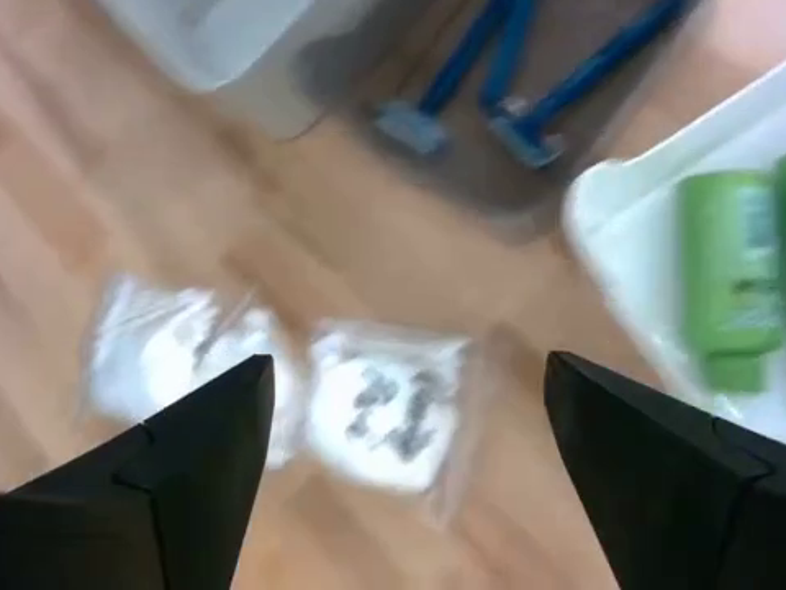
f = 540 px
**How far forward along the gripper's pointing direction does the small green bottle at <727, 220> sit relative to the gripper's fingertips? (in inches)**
5.2 in.

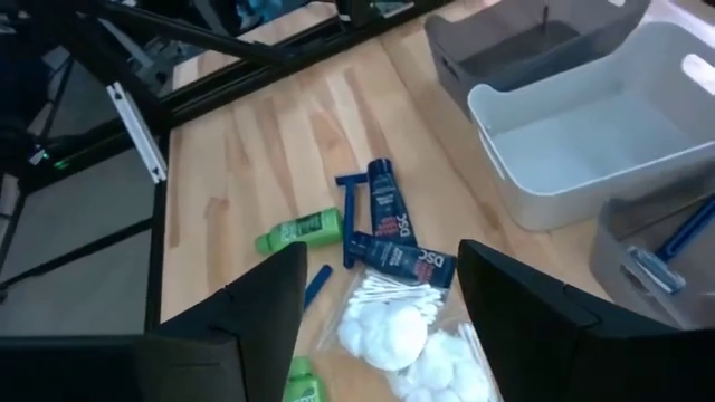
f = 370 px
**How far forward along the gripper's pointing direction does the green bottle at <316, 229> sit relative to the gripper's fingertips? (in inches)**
10.0 in.

